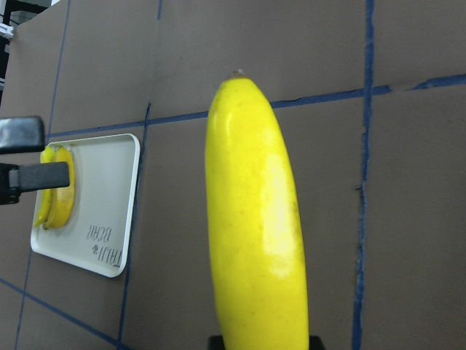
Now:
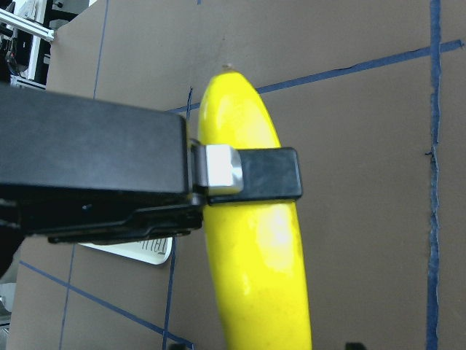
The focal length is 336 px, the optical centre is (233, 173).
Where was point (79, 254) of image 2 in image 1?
[36, 262]
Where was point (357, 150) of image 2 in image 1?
[298, 180]
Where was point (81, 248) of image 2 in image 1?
[39, 256]
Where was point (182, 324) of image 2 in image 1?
[135, 337]
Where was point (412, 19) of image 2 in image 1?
[350, 60]
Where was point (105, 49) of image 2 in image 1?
[65, 52]
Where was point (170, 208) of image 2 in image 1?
moved
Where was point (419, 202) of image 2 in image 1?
[349, 233]
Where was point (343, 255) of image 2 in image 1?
hidden
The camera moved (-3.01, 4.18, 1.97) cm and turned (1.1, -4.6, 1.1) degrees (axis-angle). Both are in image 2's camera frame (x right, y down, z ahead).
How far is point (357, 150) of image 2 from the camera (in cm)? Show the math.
In image 1: (298, 180)
Lens distortion: small
Without the rotation = (298, 180) rotated by (-1.1, 4.6, -1.1) degrees = (327, 185)
Shift in y = 185 - 150 = 35 px
Pixels from centre = 185 - 173 = 12 px
Depth = (focal length * move down - pixels from centre * move ahead) / shift = (336 * 4.18 - 12 * 1.97) / 35 = (1404.48 - 23.64) / 35 = 1380.84 / 35 = 39.5 cm
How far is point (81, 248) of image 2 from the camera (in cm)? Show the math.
In image 1: (39, 256)
Lens distortion: small
Without the rotation = (39, 256) rotated by (-1.1, 4.6, -1.1) degrees = (74, 263)
Shift in y = 263 - 248 = 15 px
Pixels from centre = 263 - 173 = 90 px
Depth = (focal length * move down - pixels from centre * move ahead) / shift = (336 * 4.18 - 90 * 1.97) / 15 = (1404.48 - 177.3) / 15 = 1227.18 / 15 = 81.8 cm
